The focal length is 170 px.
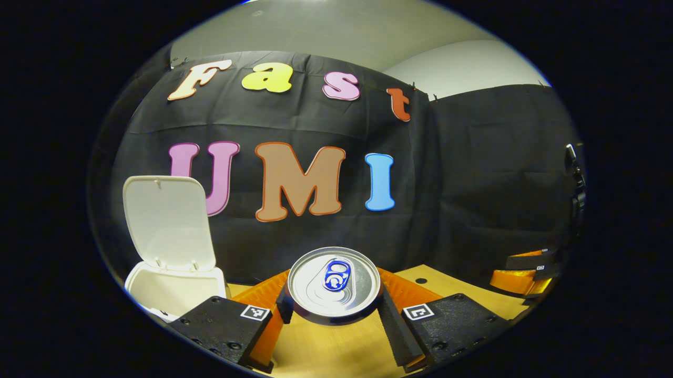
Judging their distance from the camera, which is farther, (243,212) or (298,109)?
(298,109)

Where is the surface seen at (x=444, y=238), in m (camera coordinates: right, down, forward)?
(0.582, 0.295, 0.731)

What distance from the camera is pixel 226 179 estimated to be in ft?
1.597

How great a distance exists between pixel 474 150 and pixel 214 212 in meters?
1.197

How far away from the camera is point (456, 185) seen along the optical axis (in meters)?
0.705

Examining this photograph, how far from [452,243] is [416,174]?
18.37 inches

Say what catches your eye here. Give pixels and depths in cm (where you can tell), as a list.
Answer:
- bin [176,286]
- can [333,282]: 10.7 cm
- table [336,352]

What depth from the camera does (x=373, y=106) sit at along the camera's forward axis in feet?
2.258

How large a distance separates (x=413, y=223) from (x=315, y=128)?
67.5 centimetres

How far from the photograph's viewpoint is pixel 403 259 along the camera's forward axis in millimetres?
748

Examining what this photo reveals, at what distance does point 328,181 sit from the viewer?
638mm

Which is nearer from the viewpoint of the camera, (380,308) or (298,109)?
(380,308)

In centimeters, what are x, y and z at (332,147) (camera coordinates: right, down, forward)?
(-1.5, -19.3, 63.3)

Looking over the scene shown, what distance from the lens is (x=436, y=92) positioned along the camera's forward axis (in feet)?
2.825

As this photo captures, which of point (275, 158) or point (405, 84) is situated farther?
point (405, 84)

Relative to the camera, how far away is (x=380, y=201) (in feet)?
2.322

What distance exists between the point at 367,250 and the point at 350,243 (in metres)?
0.094

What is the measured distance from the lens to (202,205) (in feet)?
0.644
